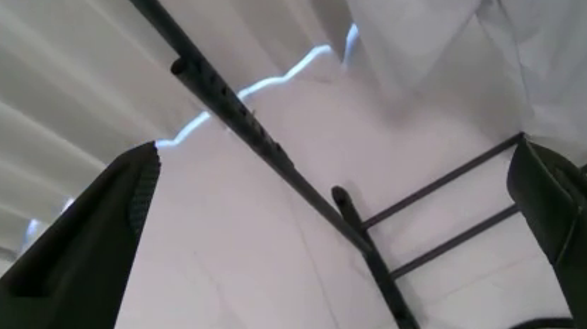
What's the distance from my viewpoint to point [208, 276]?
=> about 129.2 centimeters
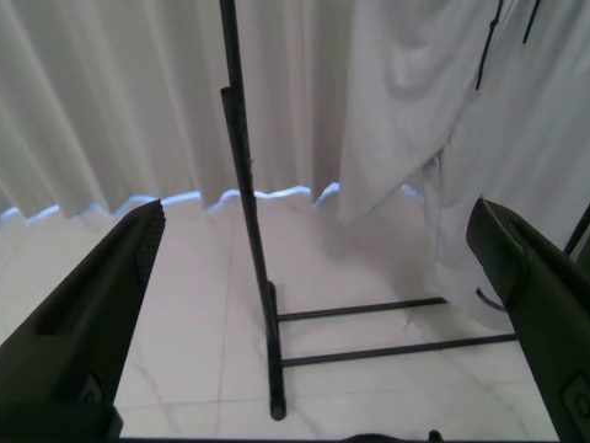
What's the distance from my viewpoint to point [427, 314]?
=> about 119.4 centimeters
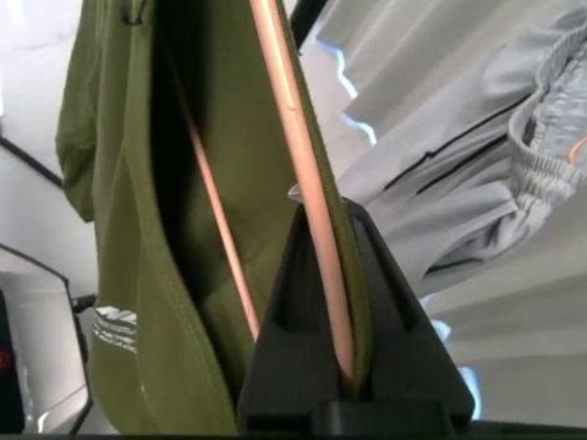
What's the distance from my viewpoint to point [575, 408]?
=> about 101.9 centimeters
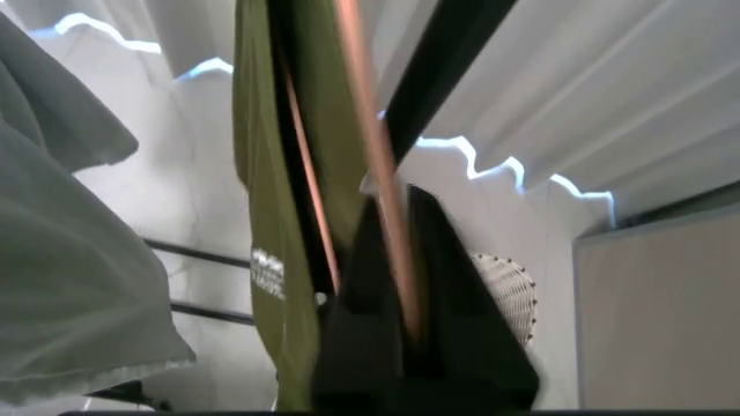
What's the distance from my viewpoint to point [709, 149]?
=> about 101.0 centimeters
